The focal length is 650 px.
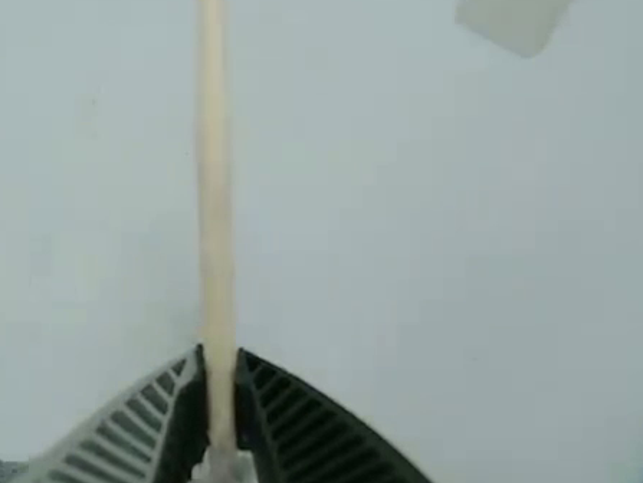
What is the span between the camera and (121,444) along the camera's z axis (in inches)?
3.69

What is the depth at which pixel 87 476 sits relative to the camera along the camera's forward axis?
0.09 m

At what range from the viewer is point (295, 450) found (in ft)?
0.31

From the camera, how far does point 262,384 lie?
114 millimetres

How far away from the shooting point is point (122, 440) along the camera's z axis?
0.09 metres

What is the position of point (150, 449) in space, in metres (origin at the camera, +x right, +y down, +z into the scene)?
(-0.025, 0.030, 0.093)

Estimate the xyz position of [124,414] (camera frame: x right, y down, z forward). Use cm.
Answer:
(-3.1, 2.7, 10.0)

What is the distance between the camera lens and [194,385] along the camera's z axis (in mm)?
114

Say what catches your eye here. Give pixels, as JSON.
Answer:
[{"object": "white wall", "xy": [469, 269]}, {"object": "single chopstick", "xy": [209, 170]}]

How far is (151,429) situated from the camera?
98 millimetres

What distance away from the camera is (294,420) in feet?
0.34
